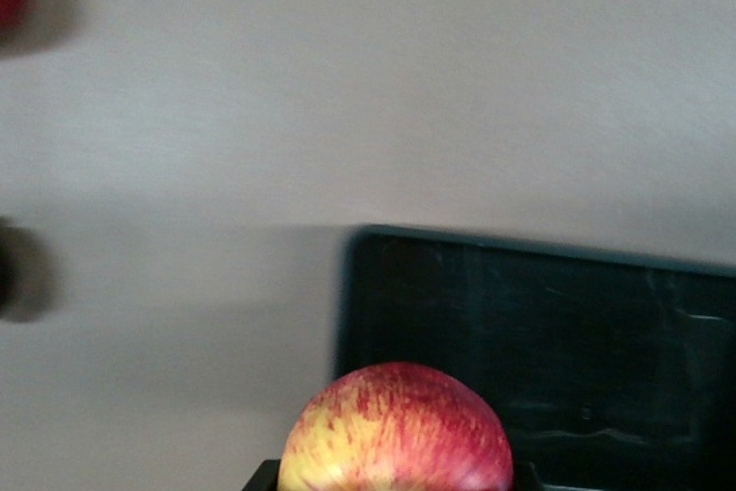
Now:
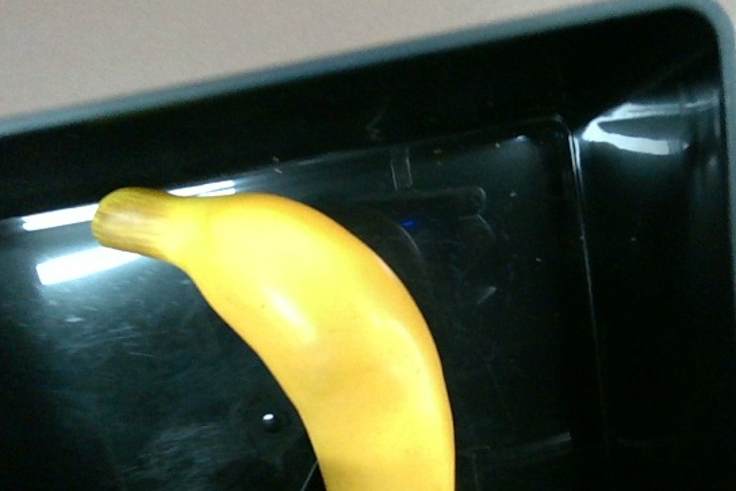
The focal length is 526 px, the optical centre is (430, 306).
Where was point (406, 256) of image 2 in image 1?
[711, 336]
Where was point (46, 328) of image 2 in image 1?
[470, 313]
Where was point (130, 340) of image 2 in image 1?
[520, 336]
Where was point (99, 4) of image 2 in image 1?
[599, 130]
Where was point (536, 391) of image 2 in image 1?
out of view
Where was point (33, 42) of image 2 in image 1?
[548, 139]
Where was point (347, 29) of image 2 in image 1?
out of view
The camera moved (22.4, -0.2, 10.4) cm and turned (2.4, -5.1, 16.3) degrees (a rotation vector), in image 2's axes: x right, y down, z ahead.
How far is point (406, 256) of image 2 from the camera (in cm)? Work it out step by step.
Same point in image 1: (711, 336)
Lens distortion: small
With the camera's turn undone = (711, 336) rotated by (-2.4, 5.1, -16.3) degrees = (774, 269)
Parallax in x = 774 - 406 = 368 px
Pixels from centre = 774 - 430 = 344 px
Depth = (focal length · move right - pixels from centre · move ahead) / parallax = (526 · 22.4 - 344 · 10.4) / 368 = (11782.4 - 3577.6) / 368 = 8204.8 / 368 = 22.3 cm
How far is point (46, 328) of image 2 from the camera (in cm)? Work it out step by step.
Same point in image 1: (470, 313)
Lens distortion: small
With the camera's turn undone = (470, 313) rotated by (-2.4, 5.1, -16.3) degrees = (520, 317)
Parallax in x = 520 - 46 = 474 px
Pixels from centre = 520 - 430 = 90 px
Depth = (focal length · move right - pixels from centre · move ahead) / parallax = (526 · 22.4 - 90 · 10.4) / 474 = (11782.4 - 936) / 474 = 10846.4 / 474 = 22.9 cm
